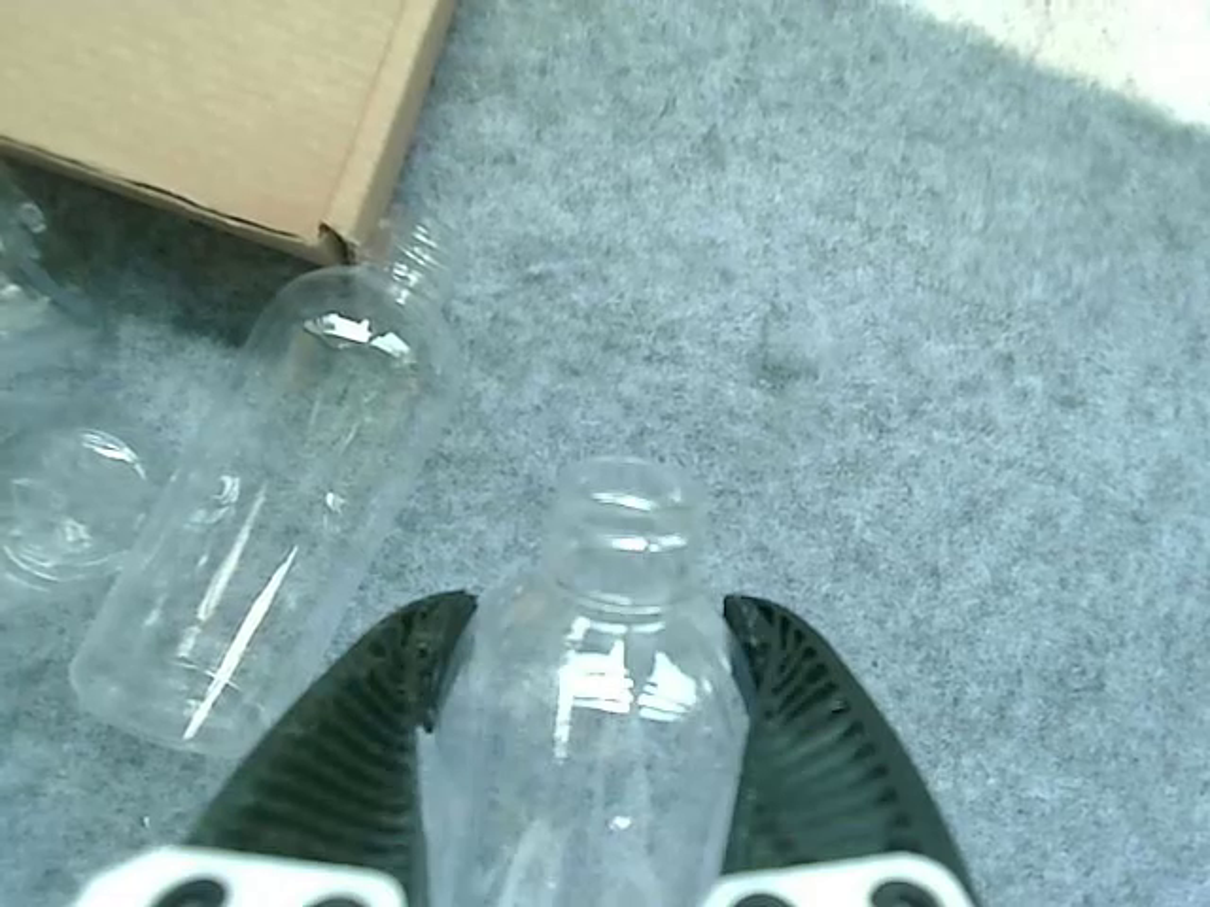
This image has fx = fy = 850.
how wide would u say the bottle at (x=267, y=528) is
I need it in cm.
4.6

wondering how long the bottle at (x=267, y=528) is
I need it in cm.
12.8

